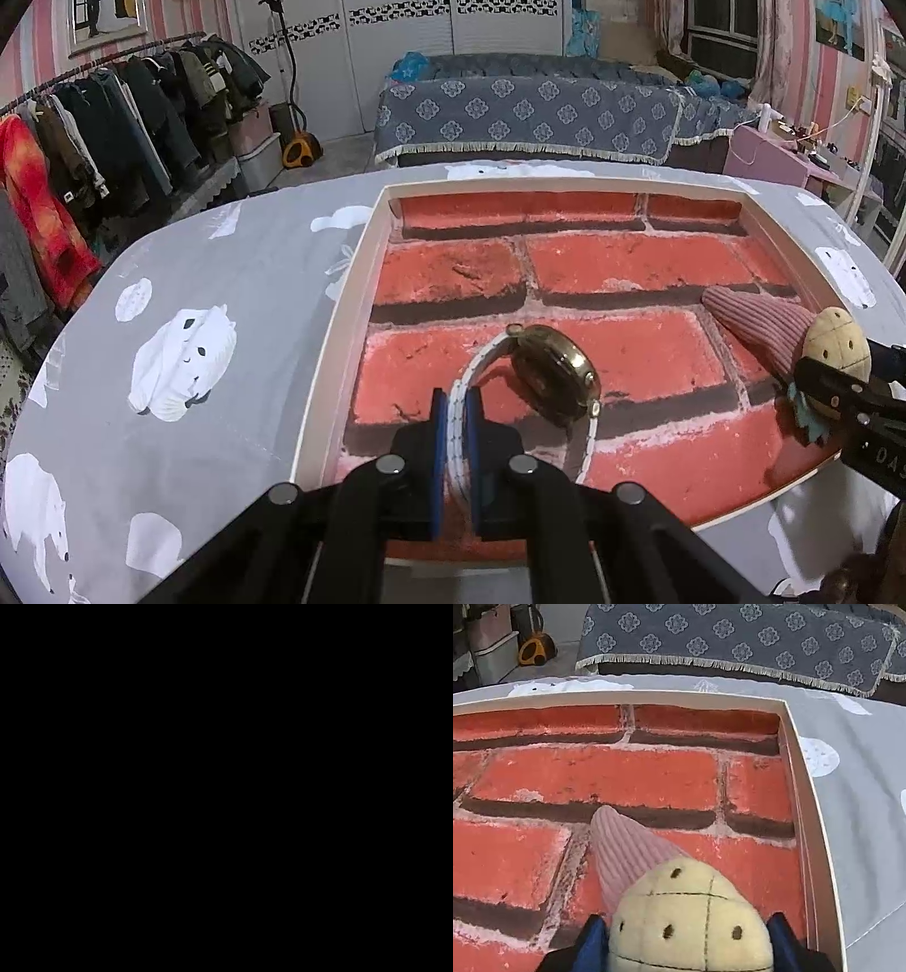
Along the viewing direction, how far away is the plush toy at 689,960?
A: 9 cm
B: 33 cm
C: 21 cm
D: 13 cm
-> A
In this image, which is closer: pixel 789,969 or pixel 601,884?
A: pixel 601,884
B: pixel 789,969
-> B
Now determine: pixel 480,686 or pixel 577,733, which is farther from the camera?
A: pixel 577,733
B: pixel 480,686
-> B
